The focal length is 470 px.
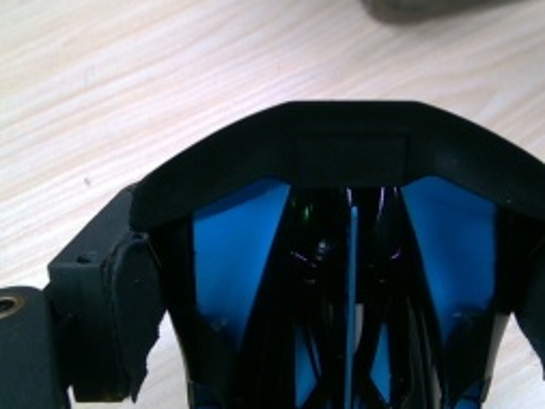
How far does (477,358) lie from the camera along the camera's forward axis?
0.272ft

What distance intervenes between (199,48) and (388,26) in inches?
4.55

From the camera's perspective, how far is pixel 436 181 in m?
0.07

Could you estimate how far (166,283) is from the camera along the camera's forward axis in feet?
0.28

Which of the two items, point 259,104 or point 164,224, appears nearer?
point 164,224

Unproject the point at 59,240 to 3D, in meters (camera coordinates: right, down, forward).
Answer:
(-0.106, 0.017, 0.239)

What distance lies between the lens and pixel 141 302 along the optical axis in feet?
0.26

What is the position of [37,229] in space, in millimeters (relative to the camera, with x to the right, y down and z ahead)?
(-119, 12, 245)

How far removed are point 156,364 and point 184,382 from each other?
1.5cm

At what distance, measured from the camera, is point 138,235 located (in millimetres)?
78

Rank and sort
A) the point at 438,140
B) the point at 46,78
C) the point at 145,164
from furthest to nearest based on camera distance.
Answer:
the point at 46,78, the point at 145,164, the point at 438,140

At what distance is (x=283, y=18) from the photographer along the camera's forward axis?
0.941 ft

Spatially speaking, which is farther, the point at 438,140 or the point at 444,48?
the point at 444,48

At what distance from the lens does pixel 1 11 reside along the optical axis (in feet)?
1.13

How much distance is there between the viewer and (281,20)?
0.940 ft

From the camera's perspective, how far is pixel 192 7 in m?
0.31

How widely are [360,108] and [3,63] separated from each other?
32.0cm

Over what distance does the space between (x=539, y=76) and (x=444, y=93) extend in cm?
5.0

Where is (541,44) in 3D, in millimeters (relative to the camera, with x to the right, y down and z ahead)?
(147, -88, 244)

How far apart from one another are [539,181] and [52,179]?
0.25m

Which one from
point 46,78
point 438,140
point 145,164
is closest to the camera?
point 438,140

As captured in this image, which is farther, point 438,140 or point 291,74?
point 291,74
